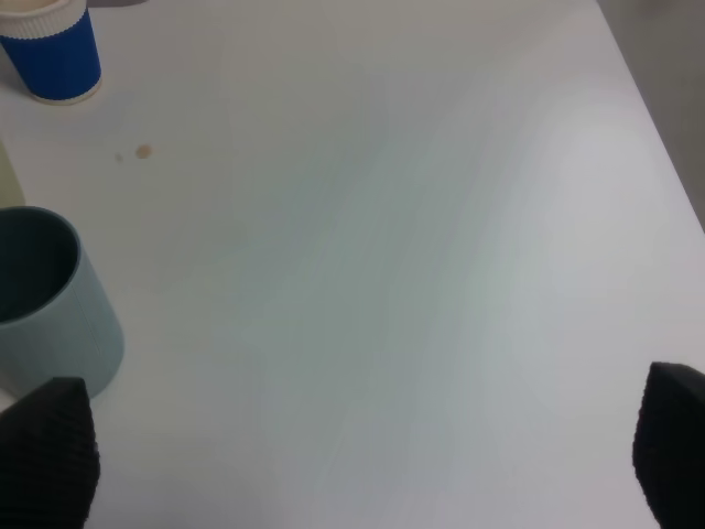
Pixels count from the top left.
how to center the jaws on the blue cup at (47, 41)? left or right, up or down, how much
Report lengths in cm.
Left: 21.1cm; up: 4.2cm.
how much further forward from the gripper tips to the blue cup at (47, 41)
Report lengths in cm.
About 38.8cm.
